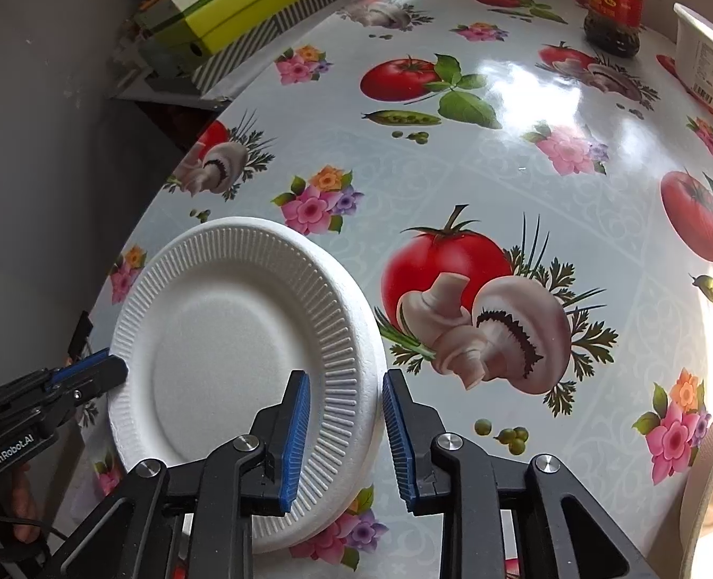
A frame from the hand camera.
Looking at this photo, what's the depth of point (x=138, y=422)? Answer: 16cm
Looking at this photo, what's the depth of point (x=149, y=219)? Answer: 24cm
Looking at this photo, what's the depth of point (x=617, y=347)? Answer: 12cm
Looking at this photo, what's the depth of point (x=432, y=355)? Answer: 14cm
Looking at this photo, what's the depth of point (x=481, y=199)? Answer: 17cm
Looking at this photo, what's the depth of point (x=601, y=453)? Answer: 10cm
